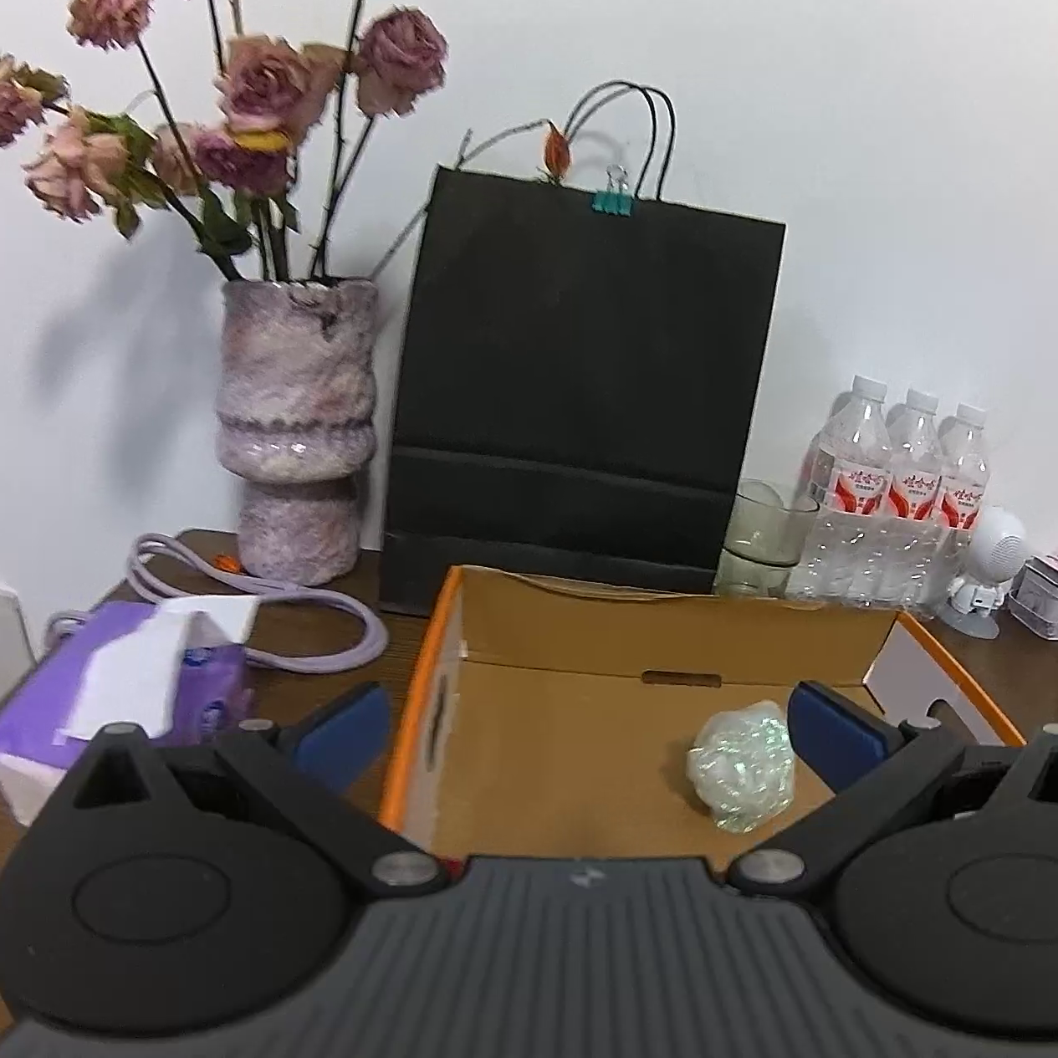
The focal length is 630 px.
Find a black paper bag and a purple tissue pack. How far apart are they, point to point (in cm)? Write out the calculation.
Black paper bag: at (586, 390), depth ≈ 43.1 cm
Purple tissue pack: at (125, 708), depth ≈ 19.6 cm
Difference across the image ≈ 25.4 cm
Depth difference = 43.1 - 19.6 = 23.5 cm
Straight-line distance = √(difference across the image² + depth difference²) = √(25.4² + 23.5²) = 34.6 cm
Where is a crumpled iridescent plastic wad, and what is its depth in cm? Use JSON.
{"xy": [742, 770], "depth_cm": 29.6}
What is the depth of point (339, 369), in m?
0.42
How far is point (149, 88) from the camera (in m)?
0.38
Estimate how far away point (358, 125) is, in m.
0.43
